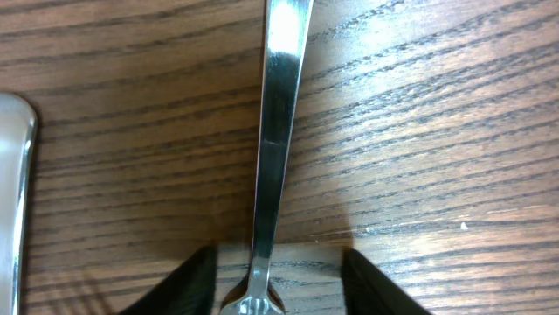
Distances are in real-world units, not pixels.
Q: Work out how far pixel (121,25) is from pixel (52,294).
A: approx. 3.8 inches
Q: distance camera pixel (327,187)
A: approx. 3.5 inches
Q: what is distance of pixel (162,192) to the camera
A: approx. 3.5 inches
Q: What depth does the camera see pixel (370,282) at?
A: approx. 2.7 inches
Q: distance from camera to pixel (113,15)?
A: approx. 3.0 inches
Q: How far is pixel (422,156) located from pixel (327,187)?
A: approx. 1.2 inches
